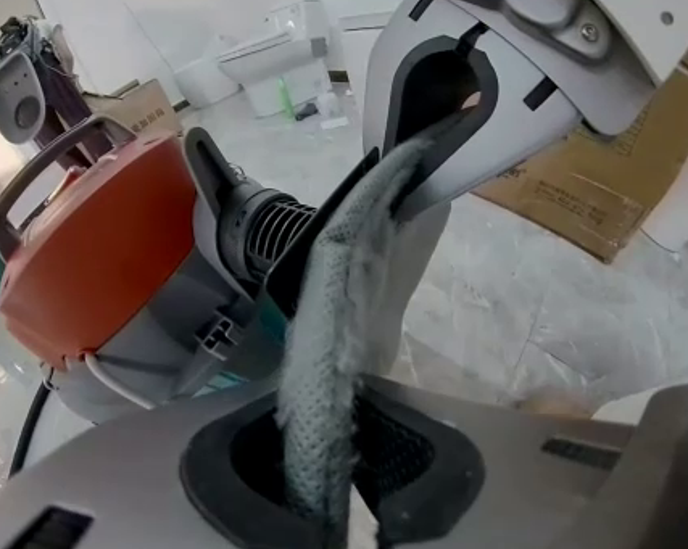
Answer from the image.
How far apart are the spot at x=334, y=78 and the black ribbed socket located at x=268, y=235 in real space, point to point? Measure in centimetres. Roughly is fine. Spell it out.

Two hundred two centimetres.

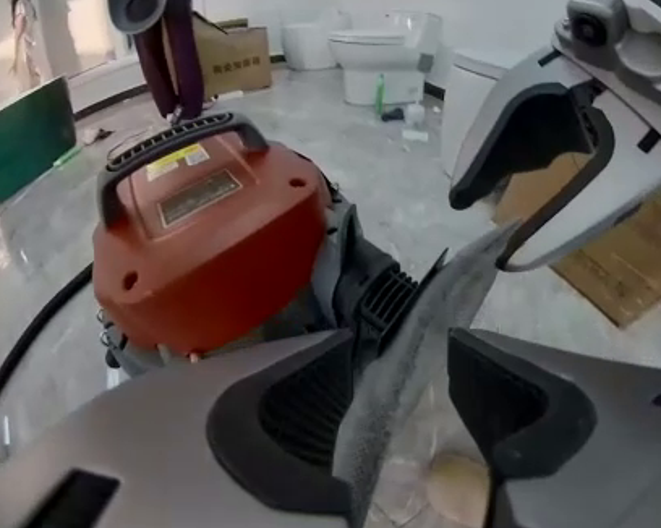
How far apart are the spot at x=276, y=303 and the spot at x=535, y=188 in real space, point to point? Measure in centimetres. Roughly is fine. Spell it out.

Seventy-one centimetres.

